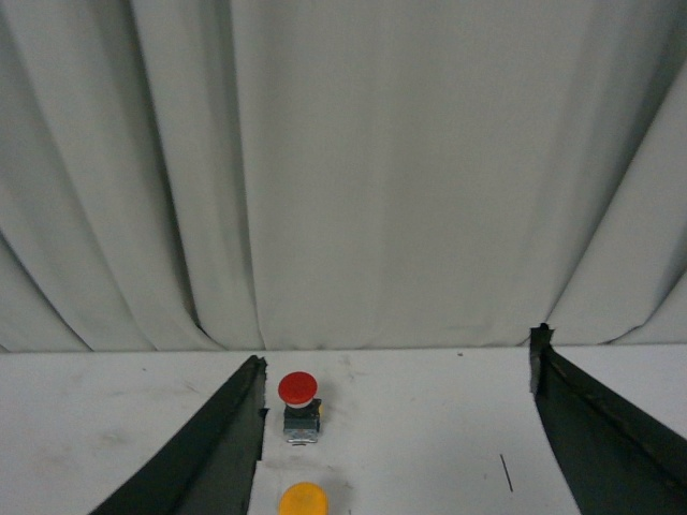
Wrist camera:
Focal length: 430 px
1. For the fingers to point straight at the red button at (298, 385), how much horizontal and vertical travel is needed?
Left 5.2 cm; down 23.5 cm.
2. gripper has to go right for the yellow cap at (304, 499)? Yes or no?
No.
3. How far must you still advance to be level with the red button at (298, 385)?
21.7 cm.
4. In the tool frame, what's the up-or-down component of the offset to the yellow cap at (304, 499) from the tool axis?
Down 24.6 cm.
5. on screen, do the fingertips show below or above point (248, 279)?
Below.
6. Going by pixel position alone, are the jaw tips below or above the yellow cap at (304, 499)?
Above.
